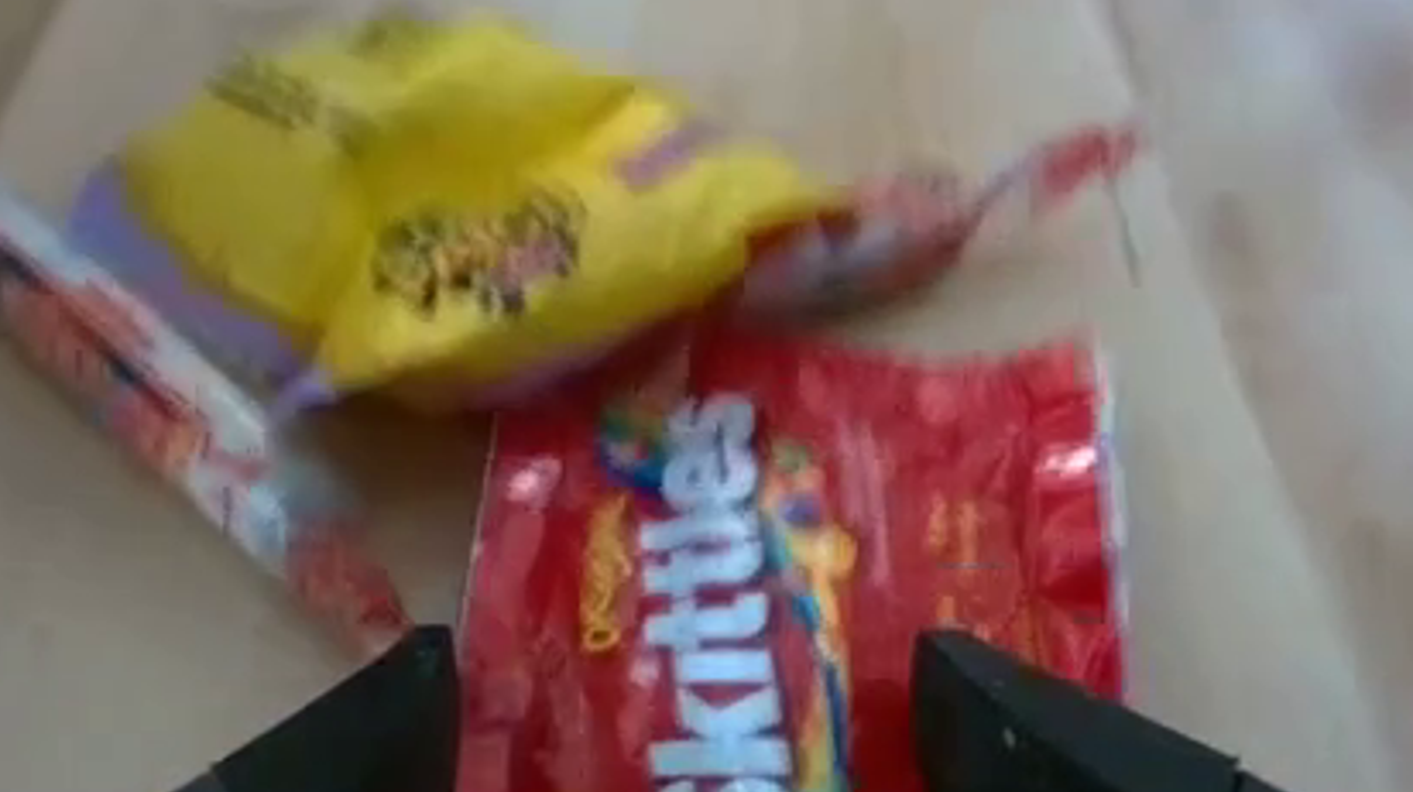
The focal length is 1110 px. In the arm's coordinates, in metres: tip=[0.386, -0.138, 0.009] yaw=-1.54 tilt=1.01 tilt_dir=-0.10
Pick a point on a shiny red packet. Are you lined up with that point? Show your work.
Shiny red packet: at (804, 680)
Going straight down, the gripper lands at: (692, 676)
Offset right in the picture ≈ 0.011 m
Offset up in the picture ≈ 0.001 m
Picture right, in the arm's axes = (cos(yaw), sin(yaw)) = (cos(-1.54), sin(-1.54)) = (0.031, -1.000)
Picture up, in the arm's axes = (-sin(yaw), cos(yaw)) = (1.000, 0.031)
Move = offset right · picture right + offset up · picture up = 0.011 · (0.031, -1.000) + 0.001 · (1.000, 0.031) = (0.001, -0.011) m
Target = tip + move = (0.386, -0.138) + (0.001, -0.011) = (0.387, -0.149) m
Distance to move = √(0.001² + (-0.011)²) = 0.011 m
Lined up (within 0.02 m)? 0.011 < 0.02, so yes
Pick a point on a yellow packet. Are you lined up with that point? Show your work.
Yellow packet: at (461, 200)
Going straight down, the gripper lands at: (692, 676)
Offset right in the picture ≈ -0.028 m
Offset up in the picture ≈ 0.047 m
Picture right, in the arm's axes = (cos(yaw), sin(yaw)) = (cos(-1.54), sin(-1.54)) = (0.031, -1.000)
Picture up, in the arm's axes = (-sin(yaw), cos(yaw)) = (1.000, 0.031)
Move = offset right · picture right + offset up · picture up = -0.028 · (0.031, -1.000) + 0.047 · (1.000, 0.031) = (0.046, 0.029) m
Target = tip + move = (0.386, -0.138) + (0.046, 0.029) = (0.432, -0.109) m
Distance to move = √(0.046² + 0.029²) = 0.054 m
Lined up (within 0.02 m)? 0.054 ≥ 0.02, so no
